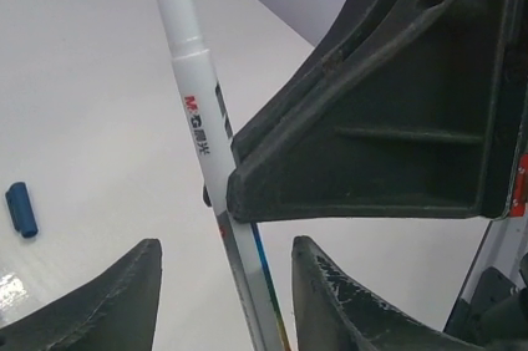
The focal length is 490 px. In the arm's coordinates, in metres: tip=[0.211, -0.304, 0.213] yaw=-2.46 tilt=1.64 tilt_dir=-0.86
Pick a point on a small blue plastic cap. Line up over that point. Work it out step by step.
Small blue plastic cap: at (18, 199)
Where the gripper would land: (226, 247)
Error right in the picture ≈ -0.088 m
Error up in the picture ≈ 0.139 m
Picture right, in the arm's axes = (cos(yaw), sin(yaw)) = (cos(-2.46), sin(-2.46)) = (-0.777, -0.630)
Picture up, in the arm's axes = (-sin(yaw), cos(yaw)) = (0.630, -0.777)
Move = error right × picture right + error up × picture up = -0.088 × (-0.777, -0.630) + 0.139 × (0.630, -0.777) = (0.156, -0.053) m
Goal = tip + move = (0.211, -0.304) + (0.156, -0.053) = (0.367, -0.357) m
Distance to move = √(0.156² + (-0.053)²) = 0.165 m
Lined up already (within 0.02 m)? 0.165 ≥ 0.02, so no
